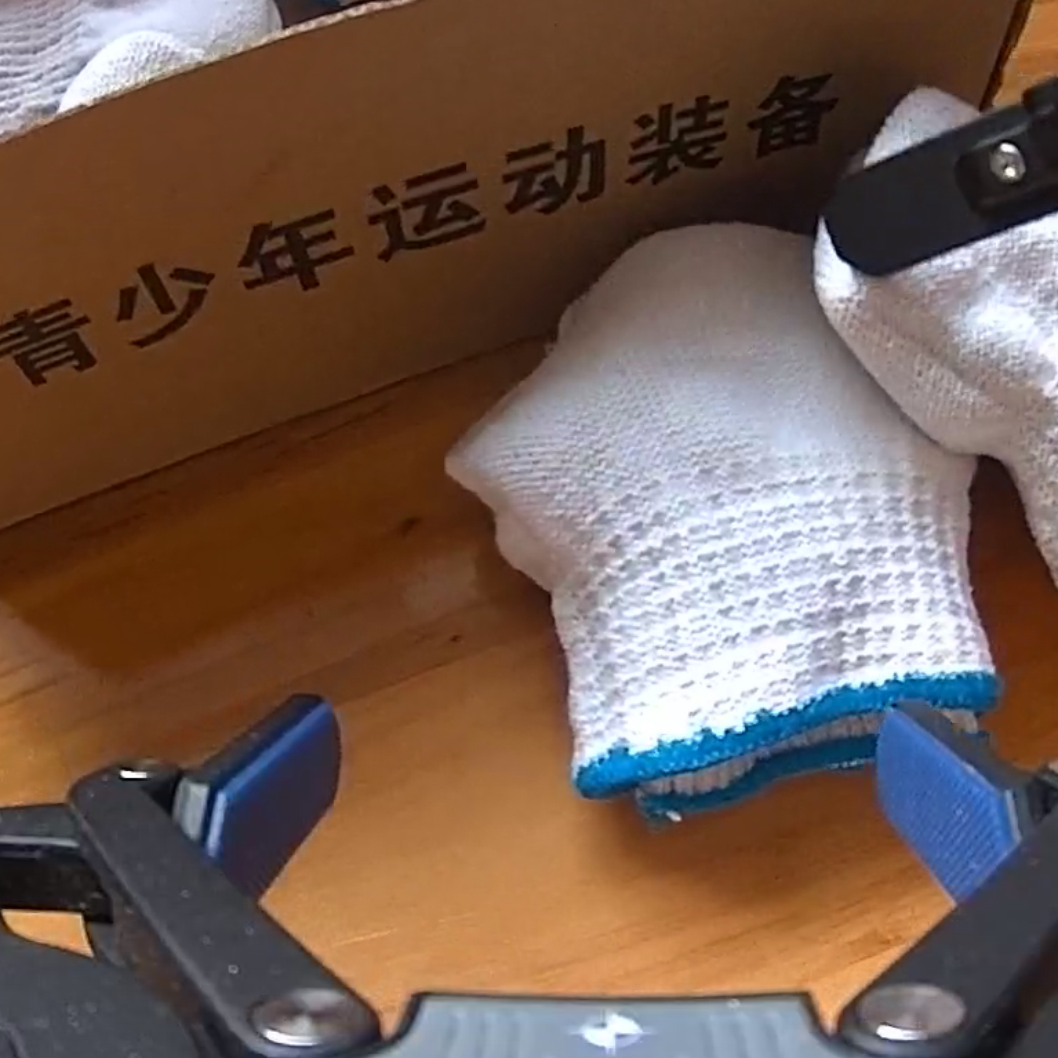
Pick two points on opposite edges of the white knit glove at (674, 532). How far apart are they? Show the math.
Real size ~ 8.0 cm
Opposite edges: (542, 586), (918, 434)
Size in the image = sqrt((918 - 542)**2 + (586 - 434)**2) = 406 px
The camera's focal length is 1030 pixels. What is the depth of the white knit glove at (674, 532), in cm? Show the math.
Depth = focal length * real size / size in the image = 1030 * 8.0 / 406 = 20.3 cm
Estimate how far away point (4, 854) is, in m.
0.08
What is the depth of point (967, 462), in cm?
20.3
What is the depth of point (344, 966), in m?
0.19
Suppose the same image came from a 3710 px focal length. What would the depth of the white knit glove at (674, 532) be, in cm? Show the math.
Depth = focal length * real size / size in the image = 3710 * 8.0 / 406 = 73.1 cm
